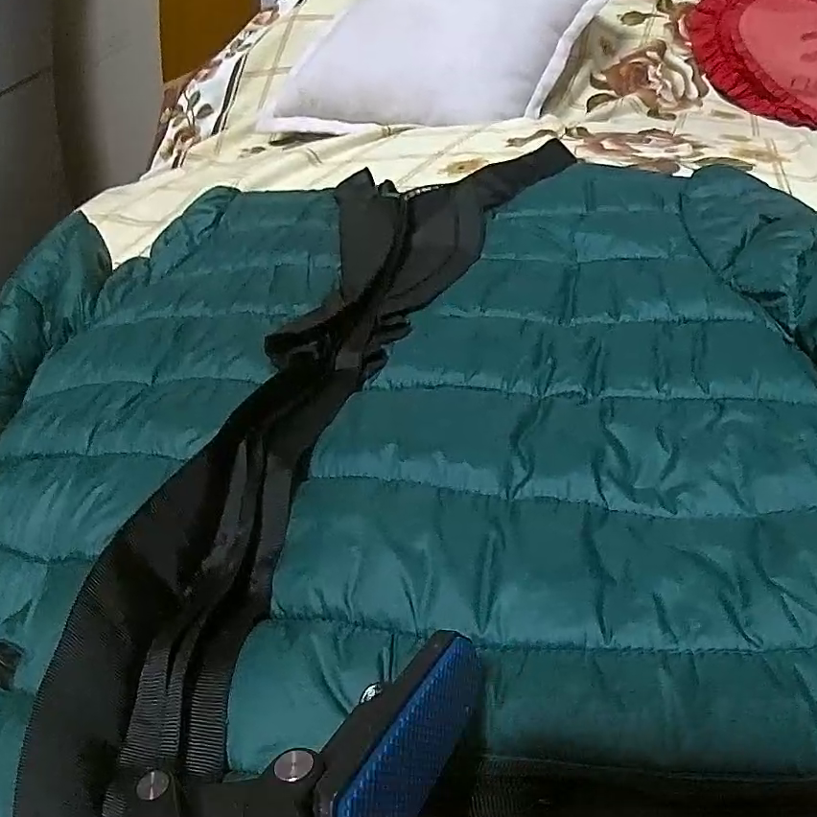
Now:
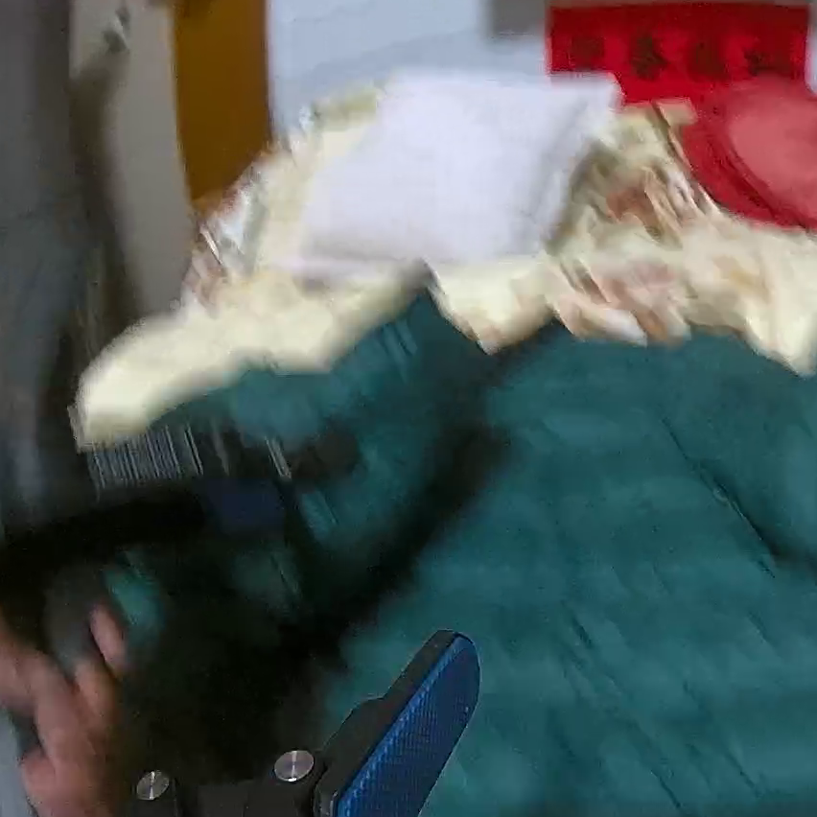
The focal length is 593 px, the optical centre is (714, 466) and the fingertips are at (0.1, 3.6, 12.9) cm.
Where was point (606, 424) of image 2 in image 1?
[628, 244]
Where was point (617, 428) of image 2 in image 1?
[640, 247]
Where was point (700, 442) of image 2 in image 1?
[733, 264]
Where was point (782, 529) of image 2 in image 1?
out of view
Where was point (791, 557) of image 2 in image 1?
out of view
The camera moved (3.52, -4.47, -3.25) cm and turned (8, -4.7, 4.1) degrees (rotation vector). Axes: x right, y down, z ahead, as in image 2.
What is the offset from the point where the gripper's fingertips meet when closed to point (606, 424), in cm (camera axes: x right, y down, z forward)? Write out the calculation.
Same point in image 1: (628, 244)
Lens distortion: too large to triangulate
Estimated depth ≈ 33.6 cm
Right of the camera = (x − centre x) × depth ÷ focal length = (606 − 714) × 33.6 ÷ 593 = -6.1 cm
Down from the camera = (y − centre y) × depth ÷ focal length = (424 − 466) × 33.6 ÷ 593 = -2.4 cm
From the fingertips = (right, down, depth) − fingertips = (-6.1, -2.4, 33.6) − (0.1, 3.6, 12.9) = (-6.2, -6.0, 20.7) cm
Is that point where the fingertips would close? no
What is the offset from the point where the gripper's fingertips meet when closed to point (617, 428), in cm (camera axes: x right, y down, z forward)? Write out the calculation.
Same point in image 1: (640, 247)
Lens distortion: too large to triangulate
Estimated depth ≈ 33.4 cm
Right of the camera = (x − centre x) × depth ÷ focal length = (617 − 714) × 33.4 ÷ 593 = -5.5 cm
Down from the camera = (y − centre y) × depth ÷ focal length = (428 − 466) × 33.4 ÷ 593 = -2.1 cm
From the fingertips = (right, down, depth) − fingertips = (-5.5, -2.1, 33.4) − (0.1, 3.6, 12.9) = (-5.6, -5.7, 20.5) cm
Is that point where the fingertips would close? no
